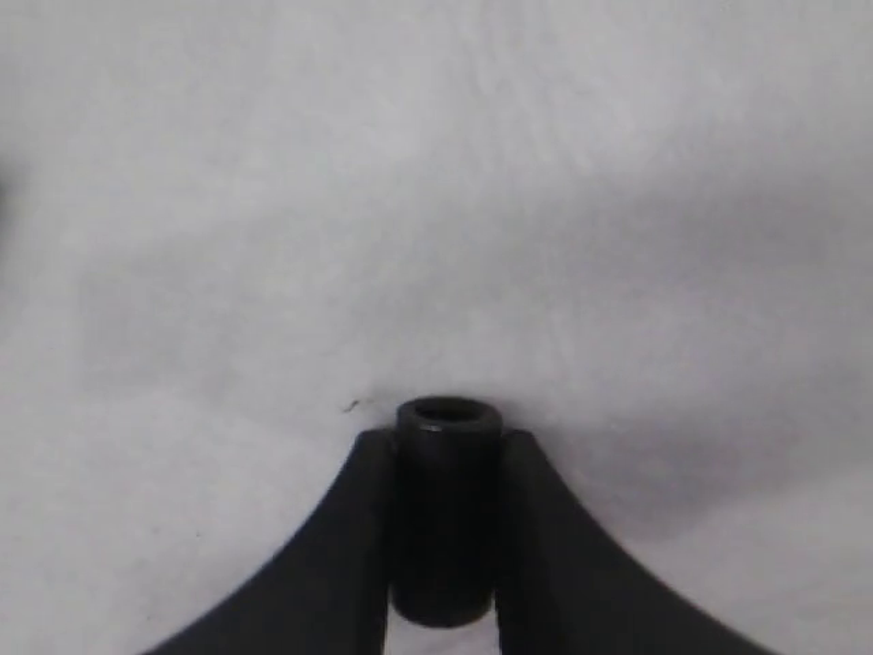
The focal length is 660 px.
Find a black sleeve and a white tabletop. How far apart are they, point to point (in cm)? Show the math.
Black sleeve: pixel (446, 527), depth ≈ 10.7 cm
White tabletop: pixel (438, 191), depth ≈ 12.1 cm
Offset across the image ≈ 5.6 cm
Depth offset = 12.1 - 10.7 = 1.4 cm
Straight-line distance = sqrt(offset across the image^2 + depth offset^2) = sqrt(5.6^2 + 1.4^2) = 5.8 cm
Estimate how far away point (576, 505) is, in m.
0.090
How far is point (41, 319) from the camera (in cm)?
12.6
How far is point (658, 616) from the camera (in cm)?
6.6
